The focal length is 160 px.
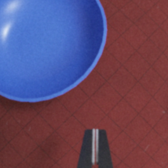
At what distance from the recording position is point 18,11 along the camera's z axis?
0.634 feet

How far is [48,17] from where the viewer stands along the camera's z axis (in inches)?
7.95

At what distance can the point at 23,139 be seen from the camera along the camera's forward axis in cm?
18.7

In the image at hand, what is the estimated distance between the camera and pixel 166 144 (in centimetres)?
19.2

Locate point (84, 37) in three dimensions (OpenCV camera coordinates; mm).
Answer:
(0, -58, 190)

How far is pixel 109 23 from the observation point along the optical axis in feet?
0.69

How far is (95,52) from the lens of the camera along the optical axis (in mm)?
166

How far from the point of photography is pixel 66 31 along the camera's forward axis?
200 mm

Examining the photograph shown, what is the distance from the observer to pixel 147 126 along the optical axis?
195 millimetres

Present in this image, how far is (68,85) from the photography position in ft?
0.53
